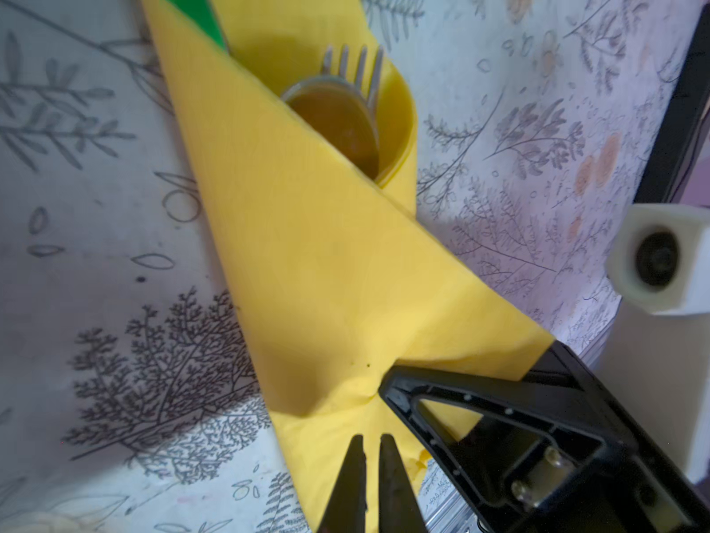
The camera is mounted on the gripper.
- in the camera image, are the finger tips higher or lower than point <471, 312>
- Lower
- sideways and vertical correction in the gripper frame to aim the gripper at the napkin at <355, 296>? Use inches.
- Left 0.2 inches, then up 1.6 inches
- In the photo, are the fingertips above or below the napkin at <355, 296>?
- Below
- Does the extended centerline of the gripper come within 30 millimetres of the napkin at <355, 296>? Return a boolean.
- False
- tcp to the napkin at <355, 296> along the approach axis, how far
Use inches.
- Approx. 0.8 inches
